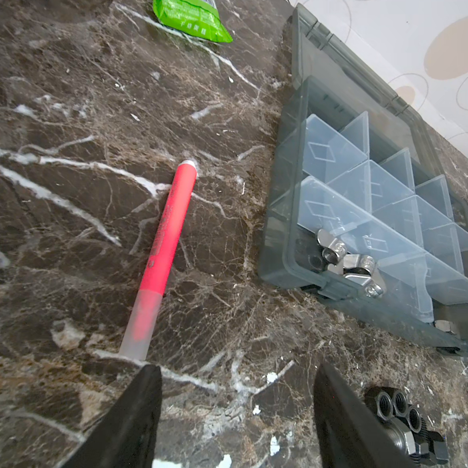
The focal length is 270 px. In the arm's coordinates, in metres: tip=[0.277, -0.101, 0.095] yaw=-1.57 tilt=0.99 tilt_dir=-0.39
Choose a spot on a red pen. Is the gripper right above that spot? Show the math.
Red pen: pixel (137, 339)
Spot straight below the gripper: (160, 372)
Gap right in the image: about -0.018 m
Gap up in the image: about 0.017 m
Image right, in the arm's axes = (cos(yaw), sin(yaw)) = (cos(-1.57), sin(-1.57)) = (0.001, -1.000)
Image up, in the arm's axes = (-sin(yaw), cos(yaw)) = (1.000, 0.001)
Move = gap right * image right + gap up * image up = -0.018 * (0.001, -1.000) + 0.017 * (1.000, 0.001) = (0.017, 0.018) m
Goal = tip + move = (0.277, -0.101) + (0.017, 0.018) = (0.294, -0.083) m
Length of the move = sqrt(0.017^2 + 0.018^2) = 0.025 m
Lined up (within 0.02 m)? 0.025 >= 0.02, so no
